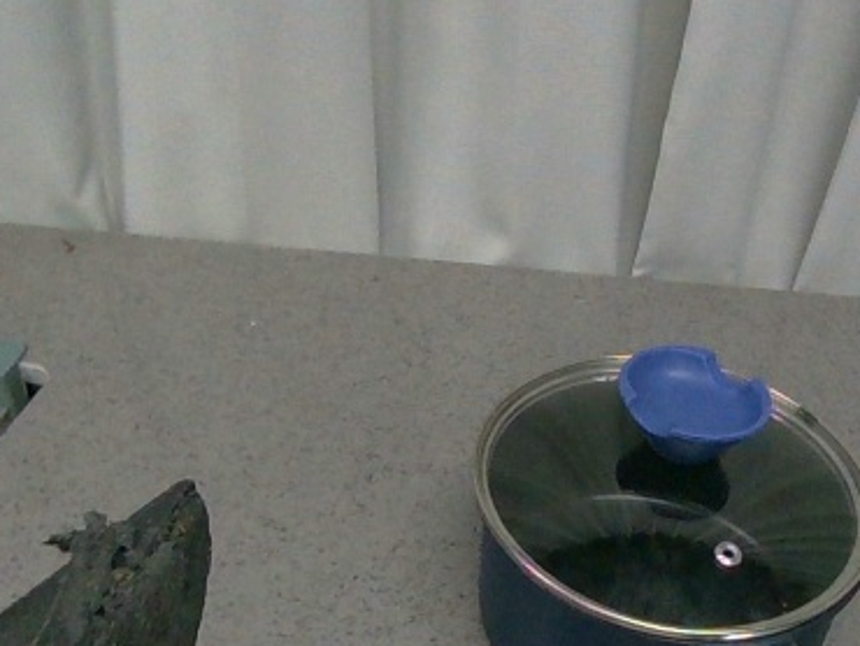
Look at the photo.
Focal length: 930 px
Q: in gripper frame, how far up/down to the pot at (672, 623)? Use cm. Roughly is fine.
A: 18 centimeters down.
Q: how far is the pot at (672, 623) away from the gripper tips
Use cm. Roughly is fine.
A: 25 centimeters.
